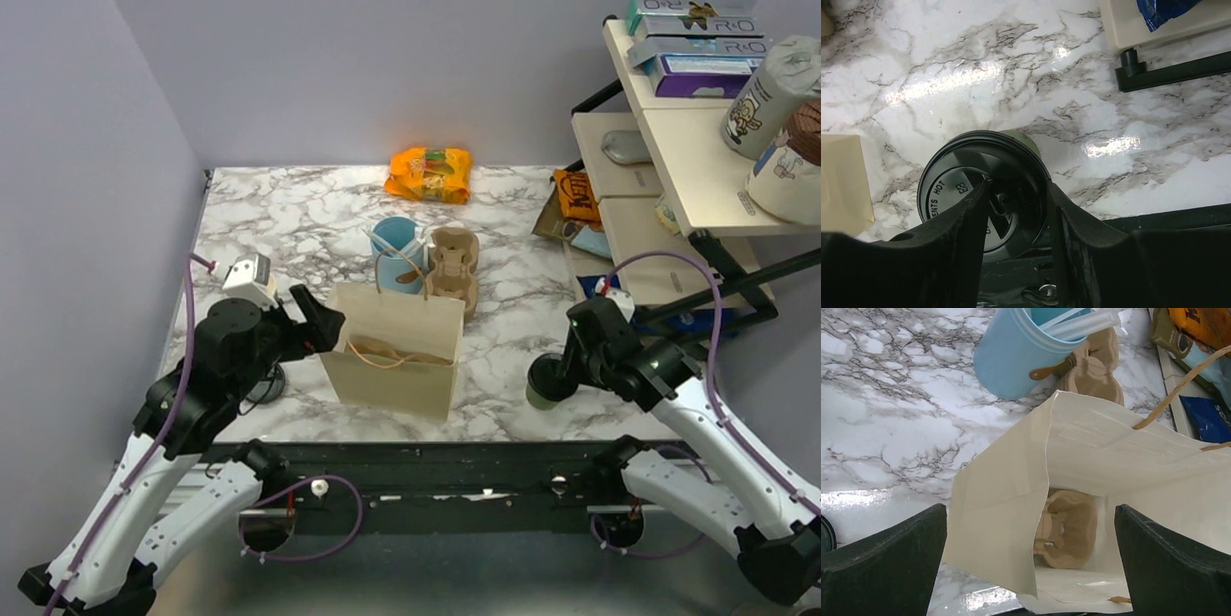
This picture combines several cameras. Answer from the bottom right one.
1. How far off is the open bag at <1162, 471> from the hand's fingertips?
196 millimeters in a straight line.
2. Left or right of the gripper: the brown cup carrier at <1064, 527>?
Going by the photo, right.
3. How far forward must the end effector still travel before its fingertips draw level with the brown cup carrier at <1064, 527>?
About 149 millimeters.
